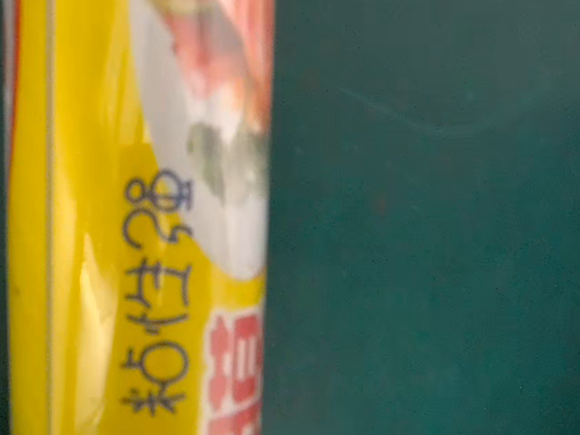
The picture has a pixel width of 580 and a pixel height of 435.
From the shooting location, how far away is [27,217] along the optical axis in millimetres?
56

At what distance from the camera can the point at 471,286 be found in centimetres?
14.0

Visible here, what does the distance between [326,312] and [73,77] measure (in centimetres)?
8.1

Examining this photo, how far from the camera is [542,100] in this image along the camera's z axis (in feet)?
0.483

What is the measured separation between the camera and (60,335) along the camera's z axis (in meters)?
0.055

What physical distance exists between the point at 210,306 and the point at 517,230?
0.107m

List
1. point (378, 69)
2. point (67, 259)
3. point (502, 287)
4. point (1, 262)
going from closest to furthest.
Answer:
point (67, 259) → point (1, 262) → point (378, 69) → point (502, 287)

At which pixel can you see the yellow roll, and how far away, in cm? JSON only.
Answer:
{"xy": [97, 226], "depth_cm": 5.7}

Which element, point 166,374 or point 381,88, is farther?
point 381,88

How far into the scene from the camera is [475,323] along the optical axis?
0.463 feet

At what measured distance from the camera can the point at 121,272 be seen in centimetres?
5.7

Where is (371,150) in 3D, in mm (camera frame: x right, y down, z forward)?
(17, -14, 122)

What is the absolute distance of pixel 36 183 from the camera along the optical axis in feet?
0.184

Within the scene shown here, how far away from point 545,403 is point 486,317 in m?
0.034

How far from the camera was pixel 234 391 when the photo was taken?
0.209ft

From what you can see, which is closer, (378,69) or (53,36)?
(53,36)

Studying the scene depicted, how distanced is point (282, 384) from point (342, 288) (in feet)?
0.086

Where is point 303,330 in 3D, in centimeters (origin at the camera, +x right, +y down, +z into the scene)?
(0.2, 2.6, 11.5)
